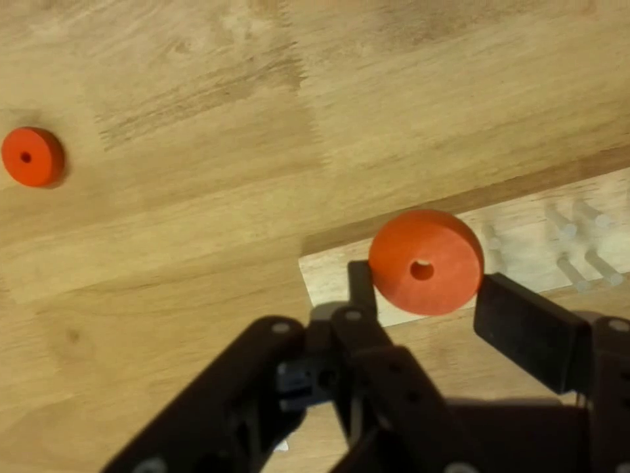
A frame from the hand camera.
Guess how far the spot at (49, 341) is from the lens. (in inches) 14 in.
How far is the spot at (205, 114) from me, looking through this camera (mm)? 288 mm.
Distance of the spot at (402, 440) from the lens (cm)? 7 cm.
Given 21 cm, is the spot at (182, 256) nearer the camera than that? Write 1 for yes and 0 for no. 0
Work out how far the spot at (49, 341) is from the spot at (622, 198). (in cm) 38 cm.
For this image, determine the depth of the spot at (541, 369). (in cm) 11 cm.
